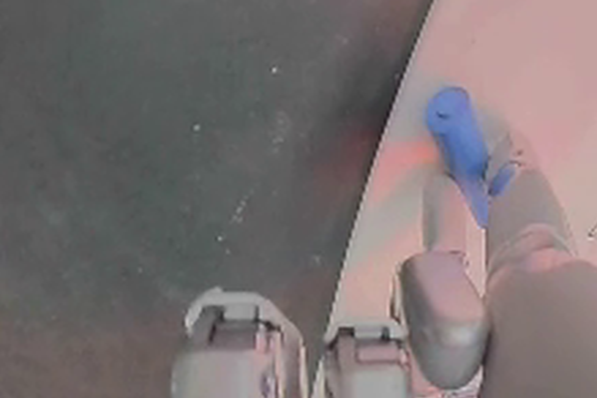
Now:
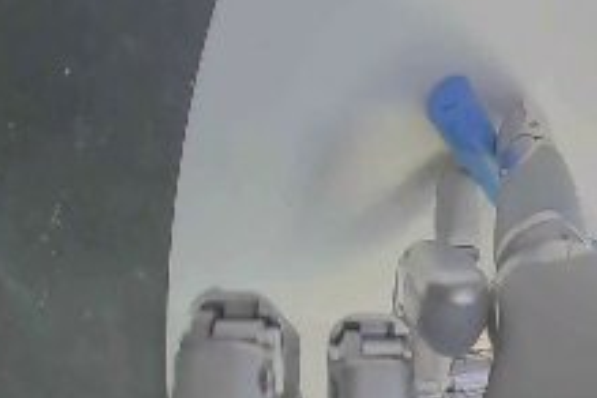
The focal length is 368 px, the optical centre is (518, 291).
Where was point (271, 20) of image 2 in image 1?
[477, 19]
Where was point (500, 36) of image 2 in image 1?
out of view
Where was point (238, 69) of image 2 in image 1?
[445, 61]
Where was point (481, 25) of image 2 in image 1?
out of view
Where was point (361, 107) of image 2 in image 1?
[536, 86]
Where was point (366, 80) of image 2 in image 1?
[543, 63]
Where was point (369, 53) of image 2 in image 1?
[547, 42]
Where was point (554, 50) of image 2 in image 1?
out of view
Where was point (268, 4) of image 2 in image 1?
[476, 6]
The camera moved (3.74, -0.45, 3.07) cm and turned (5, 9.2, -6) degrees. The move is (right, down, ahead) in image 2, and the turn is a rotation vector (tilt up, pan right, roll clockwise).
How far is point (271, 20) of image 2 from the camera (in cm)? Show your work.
In image 1: (477, 19)
Lens distortion: too large to triangulate
Depth ≈ 6.6 cm
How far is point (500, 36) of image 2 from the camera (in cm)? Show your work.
In image 1: out of view, so can't triangulate
Depth ≈ 9.9 cm
